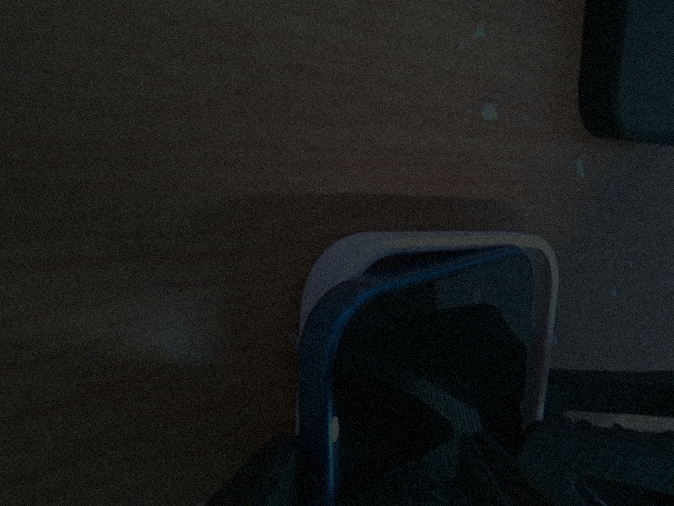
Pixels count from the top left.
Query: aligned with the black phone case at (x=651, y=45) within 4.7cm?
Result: No
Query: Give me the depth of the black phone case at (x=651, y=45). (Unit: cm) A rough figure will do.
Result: 15cm
